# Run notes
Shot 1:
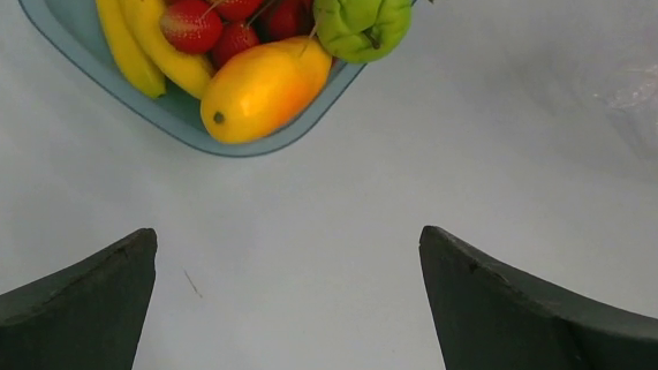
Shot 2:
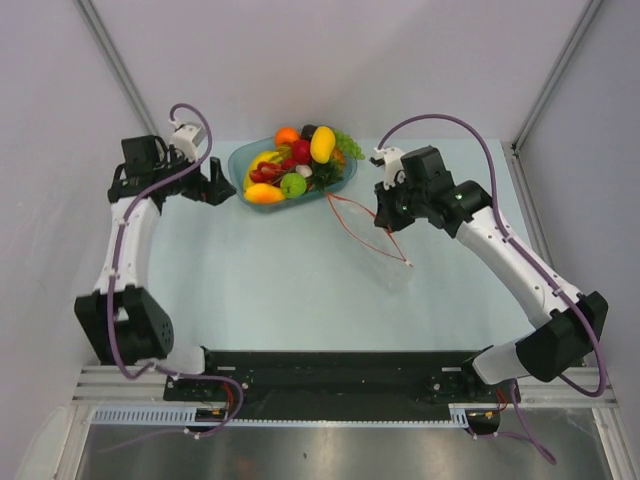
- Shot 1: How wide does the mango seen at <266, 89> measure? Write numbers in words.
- two inches
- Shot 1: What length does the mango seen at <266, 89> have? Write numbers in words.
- four inches
